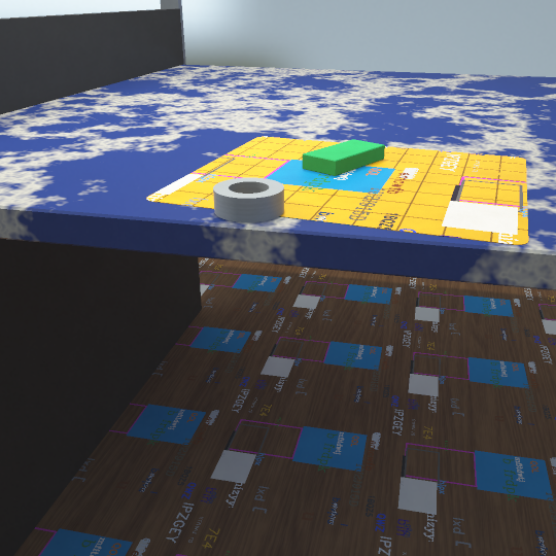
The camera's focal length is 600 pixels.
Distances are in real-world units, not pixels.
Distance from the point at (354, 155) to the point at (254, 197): 7 in
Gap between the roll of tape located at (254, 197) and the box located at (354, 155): 4 in
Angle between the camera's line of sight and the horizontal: 25°
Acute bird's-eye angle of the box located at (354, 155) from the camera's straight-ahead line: 42°
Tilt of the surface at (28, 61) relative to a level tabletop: 90°
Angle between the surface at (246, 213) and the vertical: 0°
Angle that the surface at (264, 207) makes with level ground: 90°
